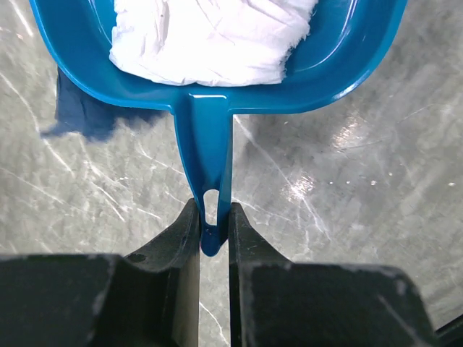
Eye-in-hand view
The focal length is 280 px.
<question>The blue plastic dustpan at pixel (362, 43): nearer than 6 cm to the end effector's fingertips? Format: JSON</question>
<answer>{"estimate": false}</answer>
